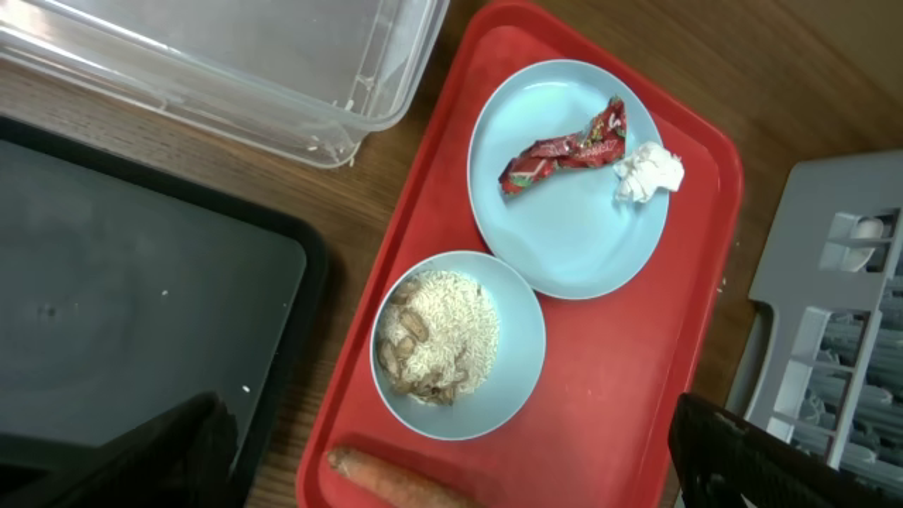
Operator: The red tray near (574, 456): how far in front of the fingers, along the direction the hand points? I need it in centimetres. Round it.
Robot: roughly 19 cm
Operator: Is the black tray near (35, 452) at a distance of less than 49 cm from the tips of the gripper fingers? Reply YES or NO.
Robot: YES
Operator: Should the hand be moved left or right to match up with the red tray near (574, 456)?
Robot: right
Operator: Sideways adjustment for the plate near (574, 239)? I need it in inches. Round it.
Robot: right: 4 in
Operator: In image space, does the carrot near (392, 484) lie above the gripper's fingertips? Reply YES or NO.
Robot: NO
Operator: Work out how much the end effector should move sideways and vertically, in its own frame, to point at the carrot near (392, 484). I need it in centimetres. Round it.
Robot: left: 4 cm, then down: 19 cm
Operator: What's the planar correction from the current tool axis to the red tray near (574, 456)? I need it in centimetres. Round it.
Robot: right: 10 cm, then down: 24 cm
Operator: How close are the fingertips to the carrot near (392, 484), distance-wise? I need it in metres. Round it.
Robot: roughly 0.23 m
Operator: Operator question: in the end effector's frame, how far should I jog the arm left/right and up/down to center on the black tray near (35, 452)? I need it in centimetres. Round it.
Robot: left: 23 cm, then down: 13 cm
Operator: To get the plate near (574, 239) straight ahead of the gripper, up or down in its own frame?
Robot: down
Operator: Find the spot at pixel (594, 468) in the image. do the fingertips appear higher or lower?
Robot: higher
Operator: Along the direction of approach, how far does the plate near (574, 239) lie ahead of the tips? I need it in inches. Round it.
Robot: roughly 11 in
